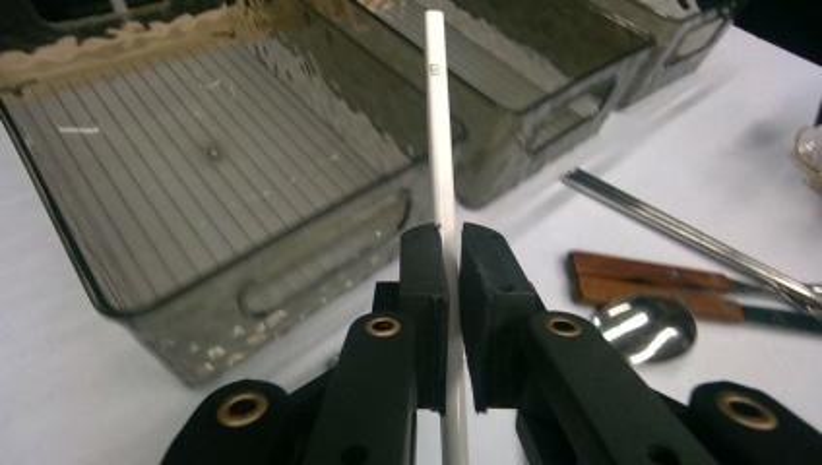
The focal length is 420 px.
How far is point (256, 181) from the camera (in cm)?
25.4
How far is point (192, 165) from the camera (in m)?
0.254
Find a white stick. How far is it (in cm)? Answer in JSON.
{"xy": [437, 76], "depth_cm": 14.4}
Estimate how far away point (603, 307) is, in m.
0.227
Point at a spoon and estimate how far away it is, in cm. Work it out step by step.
Pixel: (646, 324)
Edges: (643, 297), (643, 361)
Size in pixels = 361 - 297 = 64 px
Actual size ≈ 3.3 cm
Depth = focal length · actual size / size in pixels = 420 · 3.3 / 64 = 21.7 cm
